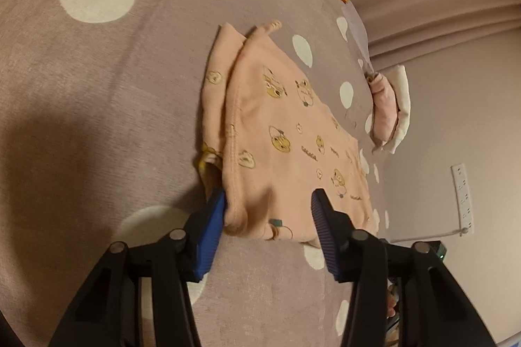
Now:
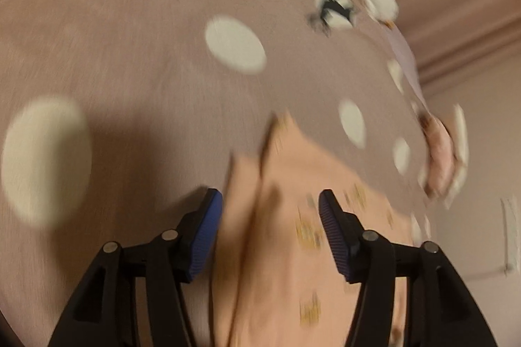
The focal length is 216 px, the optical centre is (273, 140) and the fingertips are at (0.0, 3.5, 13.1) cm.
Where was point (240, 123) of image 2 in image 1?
[225, 13]
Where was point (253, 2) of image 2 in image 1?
out of view
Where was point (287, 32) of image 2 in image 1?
out of view
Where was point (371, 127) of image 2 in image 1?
[319, 61]
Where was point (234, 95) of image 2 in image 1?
out of view
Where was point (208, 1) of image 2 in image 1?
out of view
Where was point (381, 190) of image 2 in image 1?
[325, 102]
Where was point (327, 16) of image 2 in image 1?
out of view
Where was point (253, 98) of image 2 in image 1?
[233, 5]
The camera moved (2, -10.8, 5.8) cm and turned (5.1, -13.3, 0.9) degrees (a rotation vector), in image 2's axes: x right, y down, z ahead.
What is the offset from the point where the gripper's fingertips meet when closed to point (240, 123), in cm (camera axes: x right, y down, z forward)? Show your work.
Same point in image 1: (225, 13)
Lens distortion: too large to triangulate
Depth by eye ≈ 16.6 cm
Right of the camera = (x - centre x) × depth / focal length = (240 - 273) × 16.6 / 216 = -2.5 cm
Down from the camera = (y - centre y) × depth / focal length = (123 - 140) × 16.6 / 216 = -1.3 cm
Offset = (right, down, depth) - fingertips = (-2.5, -1.3, 16.6) - (0.0, 3.5, 13.1) = (-2.5, -4.8, 3.5) cm
Would the fingertips close on that exact spot? no
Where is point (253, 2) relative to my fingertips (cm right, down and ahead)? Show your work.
Same point in image 1: out of view, so can't triangulate
Depth by eye ≈ 20.6 cm
Right of the camera ≈ -2.2 cm
Down from the camera ≈ -15.5 cm
Offset = (right, down, depth) - fingertips = (-2.2, -15.5, 20.6) - (0.0, 3.5, 13.1) = (-2.2, -19.0, 7.5) cm
Would the fingertips close on that exact spot? no
